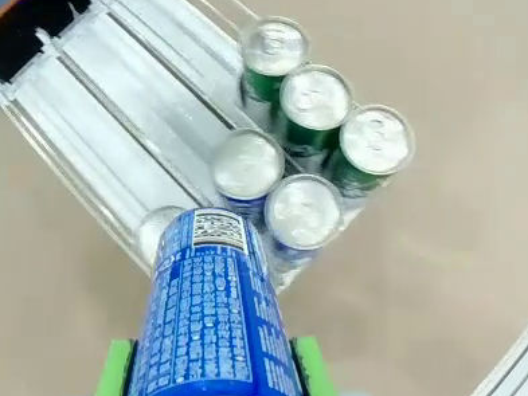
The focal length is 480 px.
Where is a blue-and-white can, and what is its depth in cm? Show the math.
Location: (249, 157)
Opposite edges: (214, 158), (276, 185)
Span in the image = √((276 − 214)² + (185 − 158)²) = 68 px
Real span ≈ 4.7 cm
Depth = focal length × real span / span in the image = 480 × 4.7 / 68 = 33.2 cm
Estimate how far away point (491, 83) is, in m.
0.47
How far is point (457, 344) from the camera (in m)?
0.43
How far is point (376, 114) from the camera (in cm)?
32.9
